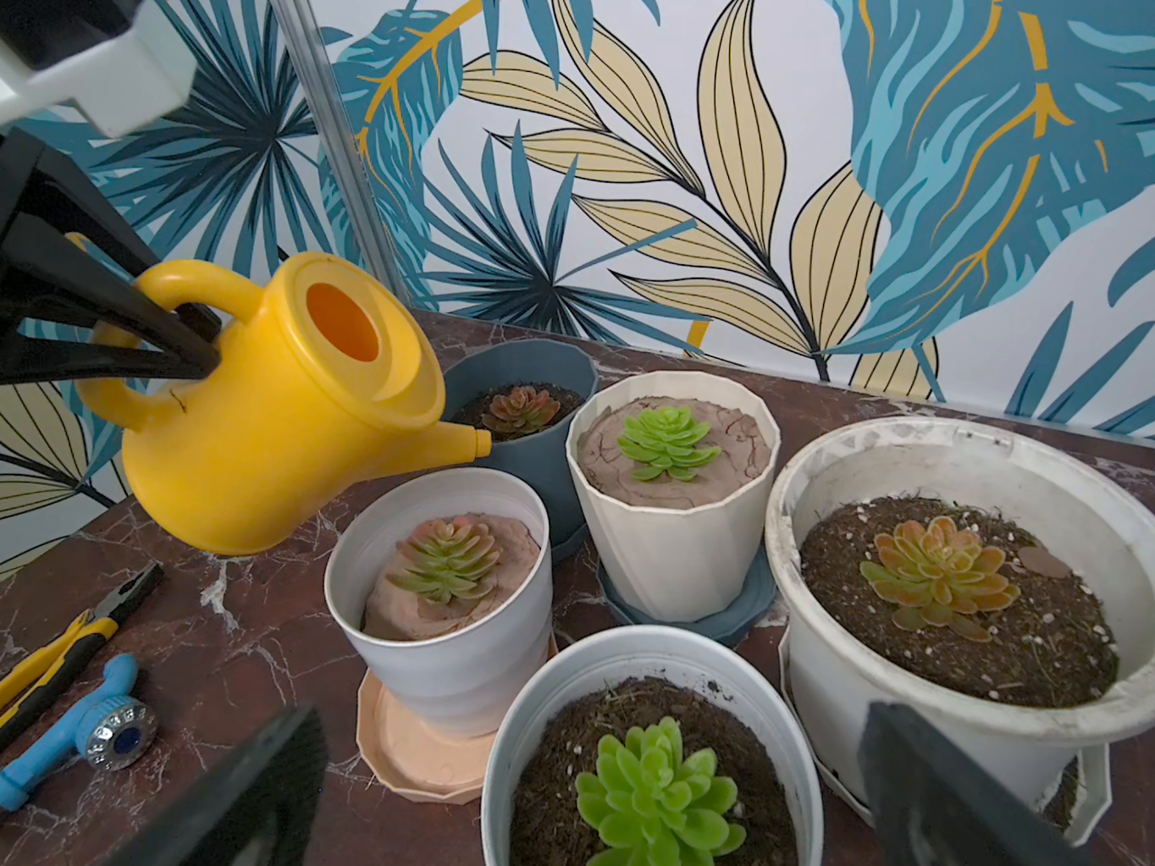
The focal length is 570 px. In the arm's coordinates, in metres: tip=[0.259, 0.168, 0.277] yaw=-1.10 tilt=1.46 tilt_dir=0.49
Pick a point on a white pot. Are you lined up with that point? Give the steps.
White pot: pixel (453, 678)
Going straight down, the gripper lands: below the picture
Gap right in the picture ≈ -0.100 m
Gap up in the picture ≈ 0.130 m
Picture right, in the arm's axes = (cos(yaw), sin(yaw)) = (cos(-1.10), sin(-1.10)) = (0.454, -0.891)
Picture up, in the arm's axes = (-sin(yaw), cos(yaw)) = (0.891, 0.454)
Move = gap right · picture right + gap up · picture up = -0.100 · (0.454, -0.891) + 0.130 · (0.891, 0.454) = (0.070, 0.148) m
Target = tip + move = (0.259, 0.168) + (0.070, 0.148) = (0.329, 0.316) m
Distance to move = √(0.070² + 0.148²) = 0.164 m
Lined up (within 0.02 m)? 0.164 ≥ 0.02, so no
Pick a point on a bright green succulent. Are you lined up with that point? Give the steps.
Bright green succulent: pixel (656, 802)
Going straight down, the gripper lands: below the picture
Gap right in the picture ≈ 0.005 m
Gap up in the picture ≈ 0.052 m
Picture right, in the arm's axes = (cos(yaw), sin(yaw)) = (cos(-1.10), sin(-1.10)) = (0.454, -0.891)
Picture up, in the arm's axes = (-sin(yaw), cos(yaw)) = (0.891, 0.454)
Move = gap right · picture right + gap up · picture up = 0.005 · (0.454, -0.891) + 0.052 · (0.891, 0.454) = (0.049, 0.019) m
Target = tip + move = (0.259, 0.168) + (0.049, 0.019) = (0.308, 0.187) m
Distance to move = √(0.049² + 0.019²) = 0.053 m
Lined up (within 0.02 m)? 0.053 ≥ 0.02, so no
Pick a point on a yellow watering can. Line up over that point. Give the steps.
Yellow watering can: pixel (312, 413)
Going straight down, the gripper lands: below the picture
Gap right in the picture ≈ -0.123 m
Gap up in the picture ≈ 0.148 m
Picture right, in the arm's axes = (cos(yaw), sin(yaw)) = (cos(-1.10), sin(-1.10)) = (0.454, -0.891)
Picture up, in the arm's axes = (-sin(yaw), cos(yaw)) = (0.891, 0.454)
Move = gap right · picture right + gap up · picture up = -0.123 · (0.454, -0.891) + 0.148 · (0.891, 0.454) = (0.076, 0.177) m
Target = tip + move = (0.259, 0.168) + (0.076, 0.177) = (0.335, 0.345) m
Distance to move = √(0.076² + 0.177²) = 0.193 m
Already lined up (within 0.02 m)? 0.193 ≥ 0.02, so no
